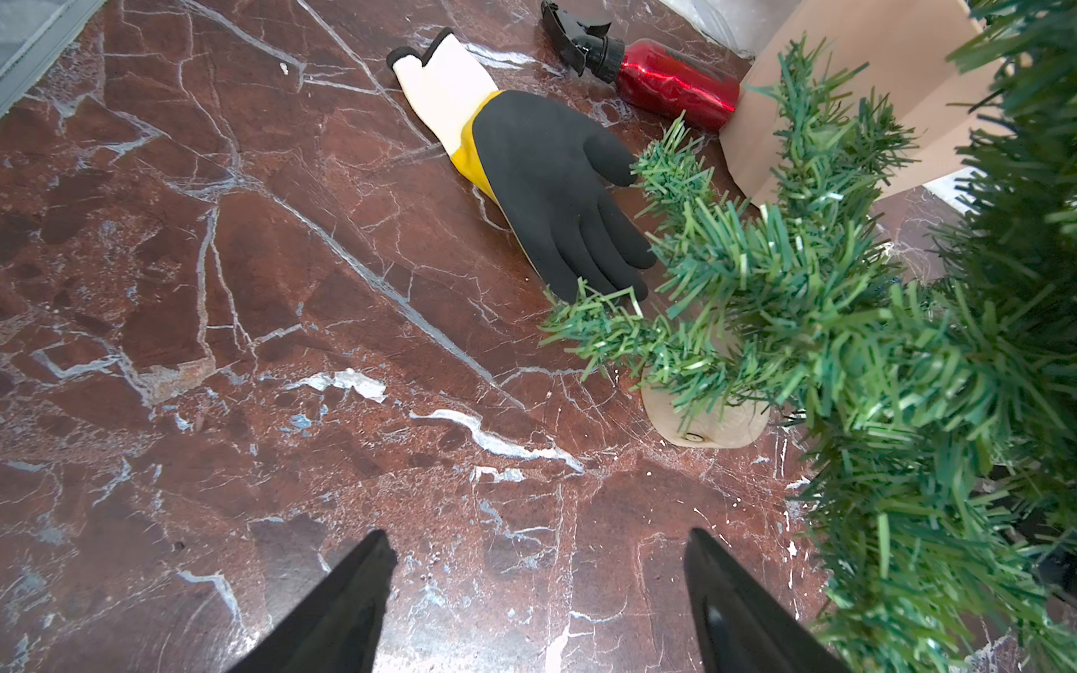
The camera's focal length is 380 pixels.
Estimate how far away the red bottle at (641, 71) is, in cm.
35.2
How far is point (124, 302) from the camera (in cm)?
20.7
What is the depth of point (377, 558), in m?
0.084
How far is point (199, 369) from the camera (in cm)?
21.1
